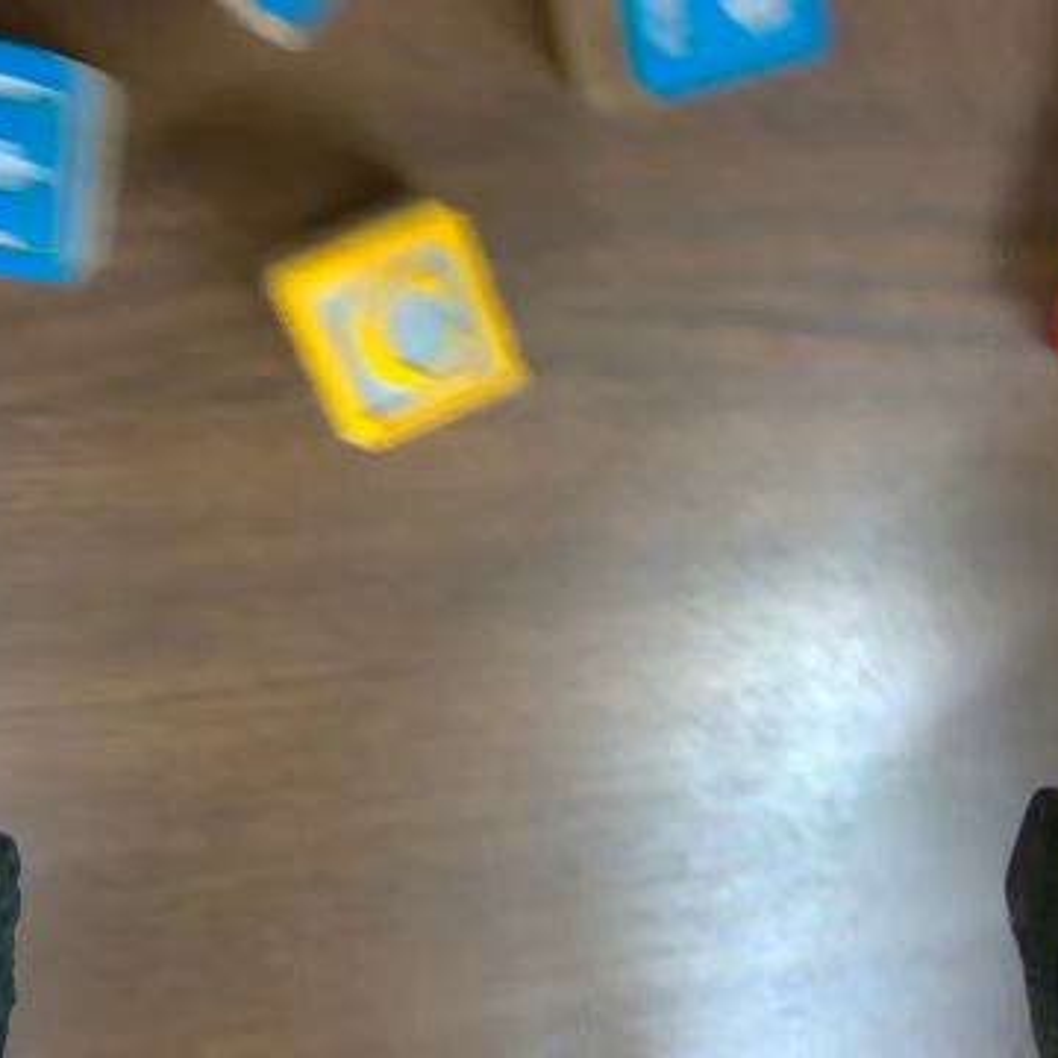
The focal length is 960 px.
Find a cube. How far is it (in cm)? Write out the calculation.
Pixel: (386, 298)
Edge pixels: (355, 224), (442, 423)
Span in pixels = √((442 - 355)² + (423 - 224)²) = 217 px
True span ≈ 3.4 cm
Distance = focal length × true span / span in pixels = 960 × 3.4 / 217 = 15.0 cm
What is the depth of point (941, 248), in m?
0.197
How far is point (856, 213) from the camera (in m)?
0.190
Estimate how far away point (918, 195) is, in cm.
19.2
